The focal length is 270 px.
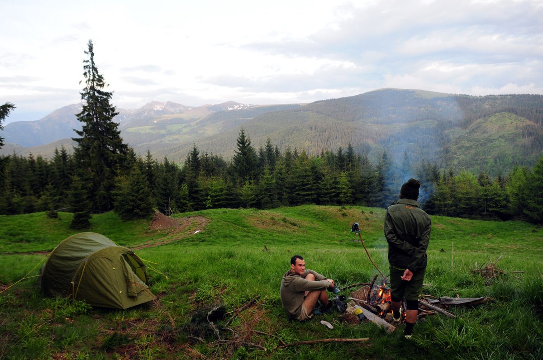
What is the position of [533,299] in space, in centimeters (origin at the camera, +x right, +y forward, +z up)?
(490, 501, -223)

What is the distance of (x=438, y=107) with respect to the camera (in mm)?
35781

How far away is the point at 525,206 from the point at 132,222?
53.9 metres

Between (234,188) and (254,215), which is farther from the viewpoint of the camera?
(234,188)

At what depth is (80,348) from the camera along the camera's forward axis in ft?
16.3

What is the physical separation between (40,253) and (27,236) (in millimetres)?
5711

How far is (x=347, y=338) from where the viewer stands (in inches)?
194

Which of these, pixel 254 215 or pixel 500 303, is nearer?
pixel 500 303

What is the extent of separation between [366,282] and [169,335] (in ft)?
16.6

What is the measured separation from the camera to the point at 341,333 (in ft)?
17.2

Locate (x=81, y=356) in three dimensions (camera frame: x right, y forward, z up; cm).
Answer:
(-334, 470, -310)

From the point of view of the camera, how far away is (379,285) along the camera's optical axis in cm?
682

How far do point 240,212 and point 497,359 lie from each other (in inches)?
1040

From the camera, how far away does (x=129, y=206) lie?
2567cm

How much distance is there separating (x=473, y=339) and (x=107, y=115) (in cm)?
3587

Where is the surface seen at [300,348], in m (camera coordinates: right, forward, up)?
(0.54, 4.99, -3.14)

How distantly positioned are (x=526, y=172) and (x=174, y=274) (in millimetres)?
64301

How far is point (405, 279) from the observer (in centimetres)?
472

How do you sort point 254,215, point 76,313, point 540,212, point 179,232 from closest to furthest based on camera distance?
1. point 76,313
2. point 179,232
3. point 254,215
4. point 540,212

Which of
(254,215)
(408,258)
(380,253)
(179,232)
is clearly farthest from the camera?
(254,215)

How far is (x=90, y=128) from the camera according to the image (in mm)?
29688

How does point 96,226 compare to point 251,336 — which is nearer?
point 251,336

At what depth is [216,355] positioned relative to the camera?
4961mm
